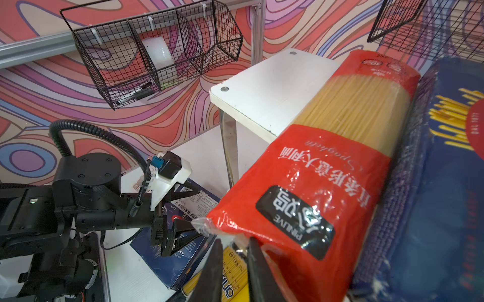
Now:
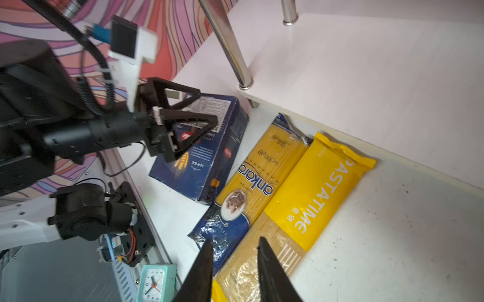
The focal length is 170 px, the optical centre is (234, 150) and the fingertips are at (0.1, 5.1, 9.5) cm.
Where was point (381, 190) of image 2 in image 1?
out of view
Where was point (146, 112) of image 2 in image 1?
[160, 209]
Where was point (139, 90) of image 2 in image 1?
[163, 197]
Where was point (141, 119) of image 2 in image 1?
[158, 222]
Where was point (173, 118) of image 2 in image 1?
[183, 229]
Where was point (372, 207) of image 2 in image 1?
out of view
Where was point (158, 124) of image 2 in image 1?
[169, 228]
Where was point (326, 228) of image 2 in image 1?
out of view
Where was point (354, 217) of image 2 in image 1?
out of view
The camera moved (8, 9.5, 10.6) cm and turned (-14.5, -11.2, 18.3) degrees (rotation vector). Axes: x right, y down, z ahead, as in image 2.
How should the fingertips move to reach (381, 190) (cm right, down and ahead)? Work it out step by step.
Match in image 1: out of view, so can't triangulate
Estimated depth ≈ 24.9 cm
Right of the camera ≈ 21.7 cm
Down from the camera ≈ 5.5 cm
Offset = (right, down, depth) − fingertips = (21.7, 5.5, 24.9) − (0.1, 5.1, 9.5) = (21.6, 0.4, 15.4) cm
Is that point where the fingertips would close? no
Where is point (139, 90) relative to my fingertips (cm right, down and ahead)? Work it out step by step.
Match in image 1: (163, 197)
Lens distortion: small, but non-square pixels can throw off triangulation
Estimated depth ≈ 24.3 cm
Right of the camera ≈ -13.6 cm
Down from the camera ≈ -8.1 cm
Offset = (right, down, depth) − fingertips = (-13.6, -8.1, 24.3) − (0.1, 5.1, 9.5) = (-13.7, -13.2, 14.8) cm
Is that point where the fingertips would close? no
